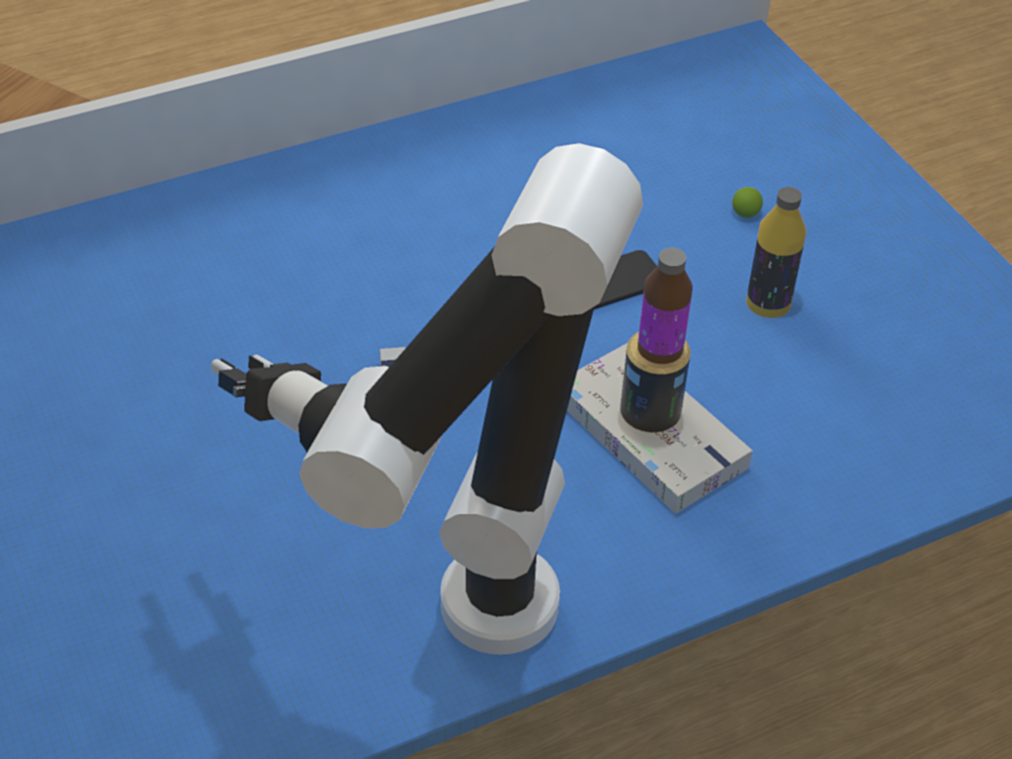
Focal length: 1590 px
Query: Distance of the box at x=660, y=456 from the lens in feet?
Result: 6.1 ft
Query: Range to the can at x=652, y=390 in feet?
Result: 6.0 ft
Query: Is the bottle at x=665, y=309 farther from the camera than the spot at x=777, y=290, or is it the other way around?
Result: The spot at x=777, y=290
Query: Given 10 ft, is the spot at x=773, y=260 nearer the camera than that?
Result: Yep
Query: Need depth of the spot at x=646, y=448 from the camera. In feet, please.
Result: 6.1 ft
Query: the depth at the spot at x=686, y=502 in feet?
Result: 6.1 ft
